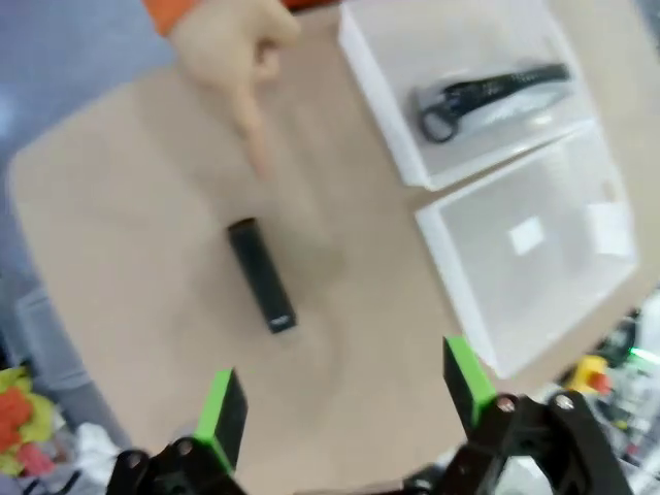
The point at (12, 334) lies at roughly 1106 millimetres from the camera.
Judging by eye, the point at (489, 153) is 431 millimetres from the camera.
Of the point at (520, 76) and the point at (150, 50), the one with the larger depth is the point at (150, 50).
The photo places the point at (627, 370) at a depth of 656 millimetres.
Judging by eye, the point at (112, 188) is 359 millimetres from the camera.
